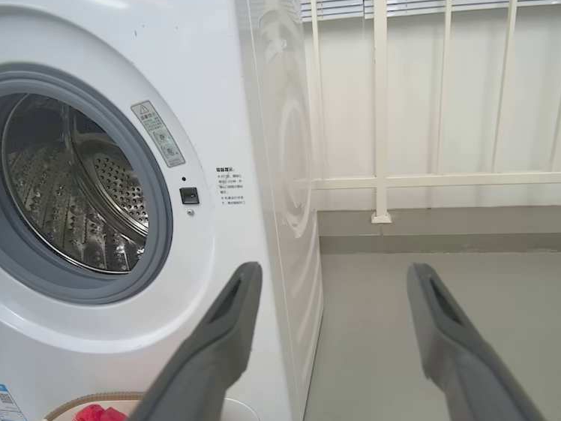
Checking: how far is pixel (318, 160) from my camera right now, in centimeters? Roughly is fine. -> That's 153 cm.
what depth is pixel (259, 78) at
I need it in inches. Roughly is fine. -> Roughly 19 in from the viewpoint.
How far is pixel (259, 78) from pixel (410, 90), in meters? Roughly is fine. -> About 1.08 m, straight-line.
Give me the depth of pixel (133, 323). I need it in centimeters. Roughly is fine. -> Around 61 cm.
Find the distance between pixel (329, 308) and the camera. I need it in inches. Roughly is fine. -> Somewhere near 42 in.
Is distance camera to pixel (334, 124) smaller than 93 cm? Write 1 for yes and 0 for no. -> 0
